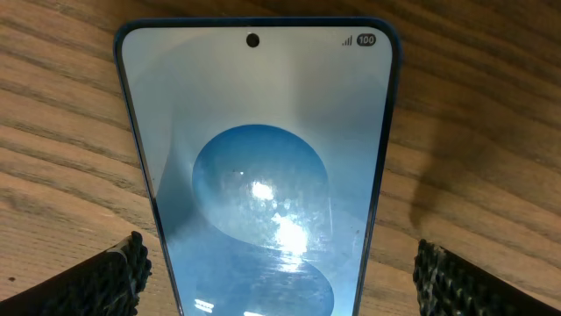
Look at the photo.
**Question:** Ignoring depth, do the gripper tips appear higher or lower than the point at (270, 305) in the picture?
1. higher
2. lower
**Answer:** 1

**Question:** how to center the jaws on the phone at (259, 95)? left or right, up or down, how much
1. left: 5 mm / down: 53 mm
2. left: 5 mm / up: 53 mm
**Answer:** 2

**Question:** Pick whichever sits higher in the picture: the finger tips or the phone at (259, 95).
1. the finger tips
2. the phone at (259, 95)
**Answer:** 2

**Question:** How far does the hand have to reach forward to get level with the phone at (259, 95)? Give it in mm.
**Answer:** 7 mm

